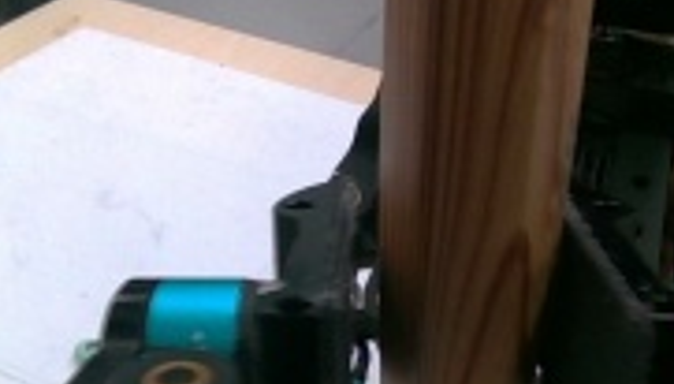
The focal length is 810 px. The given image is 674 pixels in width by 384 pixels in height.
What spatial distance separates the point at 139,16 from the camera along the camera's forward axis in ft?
2.404

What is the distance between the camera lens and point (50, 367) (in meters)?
0.372

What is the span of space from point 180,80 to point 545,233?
1.817 feet

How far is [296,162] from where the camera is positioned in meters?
0.538

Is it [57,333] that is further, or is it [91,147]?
[91,147]

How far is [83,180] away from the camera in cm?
49.2

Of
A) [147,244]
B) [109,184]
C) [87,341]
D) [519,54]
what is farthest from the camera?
[109,184]

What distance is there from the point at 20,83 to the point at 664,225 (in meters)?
0.517

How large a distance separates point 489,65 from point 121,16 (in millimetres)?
697

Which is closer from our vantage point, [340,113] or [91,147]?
[91,147]

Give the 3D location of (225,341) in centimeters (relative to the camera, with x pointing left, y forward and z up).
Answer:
(1.1, 8.0, -1.5)

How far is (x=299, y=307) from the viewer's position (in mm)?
77

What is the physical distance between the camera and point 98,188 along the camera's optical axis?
0.489 m

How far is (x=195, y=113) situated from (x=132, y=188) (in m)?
0.100

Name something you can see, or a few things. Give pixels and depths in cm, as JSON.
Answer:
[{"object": "handle", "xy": [482, 139], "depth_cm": 7.8}]

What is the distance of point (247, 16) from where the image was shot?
227.1 centimetres

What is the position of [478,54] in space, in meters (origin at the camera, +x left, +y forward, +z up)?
(-0.013, 0.075, 0.013)

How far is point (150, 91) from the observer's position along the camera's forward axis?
0.593m
